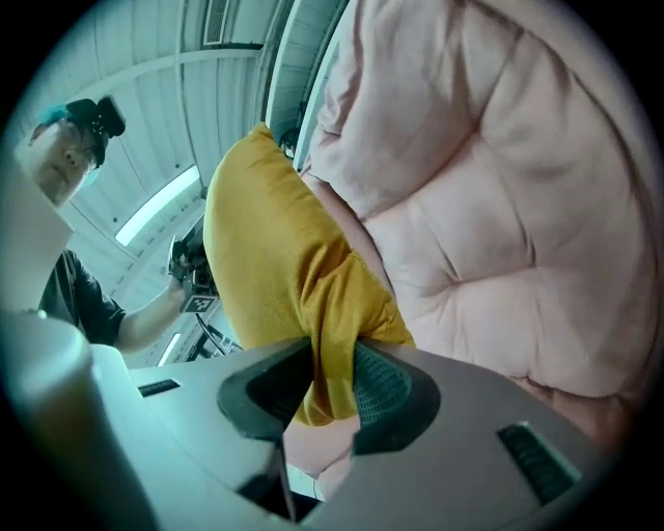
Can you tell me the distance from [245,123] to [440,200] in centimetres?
308.8

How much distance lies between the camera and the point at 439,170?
144 mm

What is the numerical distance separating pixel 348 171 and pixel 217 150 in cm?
277.1

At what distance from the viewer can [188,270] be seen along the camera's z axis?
210 mm

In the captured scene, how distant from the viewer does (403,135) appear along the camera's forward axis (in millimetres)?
135

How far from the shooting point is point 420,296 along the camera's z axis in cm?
21.7

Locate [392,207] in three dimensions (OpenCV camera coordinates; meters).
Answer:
(0.089, -0.076, 0.221)

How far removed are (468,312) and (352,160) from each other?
26.5 centimetres

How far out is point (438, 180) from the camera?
0.15m

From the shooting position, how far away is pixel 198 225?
0.21 m

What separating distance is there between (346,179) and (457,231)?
0.583 ft

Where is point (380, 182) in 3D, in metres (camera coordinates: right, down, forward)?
(0.065, -0.106, 0.200)

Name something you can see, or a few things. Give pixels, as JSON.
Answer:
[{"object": "pink seat", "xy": [498, 196]}, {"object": "pillow", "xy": [275, 259]}]

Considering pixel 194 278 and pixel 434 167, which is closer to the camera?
pixel 434 167

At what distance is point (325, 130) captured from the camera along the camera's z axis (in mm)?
207

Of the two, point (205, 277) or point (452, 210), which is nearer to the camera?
point (452, 210)

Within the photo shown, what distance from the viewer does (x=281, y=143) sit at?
4.439 ft

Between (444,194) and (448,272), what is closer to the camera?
(444,194)
